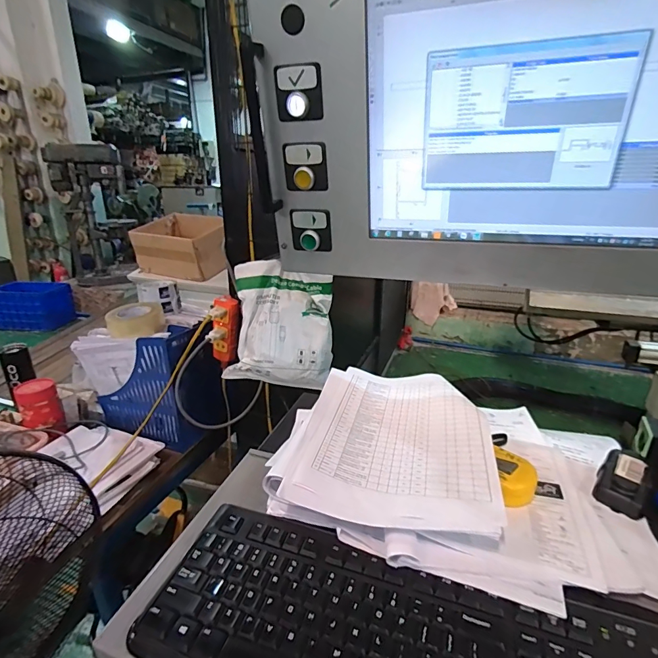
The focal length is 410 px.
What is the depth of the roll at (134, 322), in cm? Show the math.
Endpoints: (105, 324), (164, 316)
Real size ≈ 14.6 cm
Size in the image = √((164 - 105)² + (324 - 316)²) = 60 px
Depth = focal length × real size / size in the image = 410 × 14.6 / 60 = 99.8 cm
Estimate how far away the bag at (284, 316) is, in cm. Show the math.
Endpoints: (277, 259), (277, 385)
Real size ≈ 25.6 cm
Size in the image = 385 - 259 = 126 px
Depth = focal length × real size / size in the image = 410 × 25.6 / 126 = 83.3 cm
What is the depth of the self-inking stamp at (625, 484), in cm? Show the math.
Endpoints: (637, 457), (613, 511)
Real size ≈ 7.0 cm
Size in the image = √((637 - 613)² + (511 - 457)²) = 59 px
Depth = focal length × real size / size in the image = 410 × 7.0 / 59 = 48.6 cm
